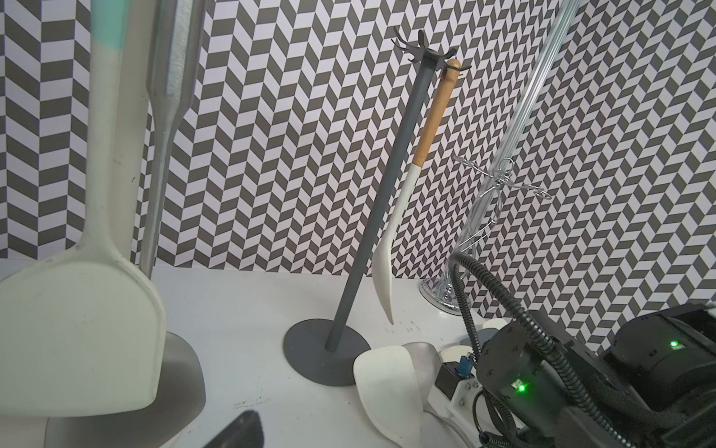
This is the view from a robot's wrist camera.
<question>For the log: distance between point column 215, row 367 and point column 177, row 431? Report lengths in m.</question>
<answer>0.093</answer>
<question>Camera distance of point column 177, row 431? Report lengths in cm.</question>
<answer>29.3</answer>
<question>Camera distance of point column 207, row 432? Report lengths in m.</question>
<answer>0.312</answer>
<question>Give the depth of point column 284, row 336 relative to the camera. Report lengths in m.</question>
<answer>0.464</answer>
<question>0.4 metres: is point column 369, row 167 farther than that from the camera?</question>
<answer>Yes.</answer>
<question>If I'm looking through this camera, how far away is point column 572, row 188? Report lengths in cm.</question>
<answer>69.0</answer>
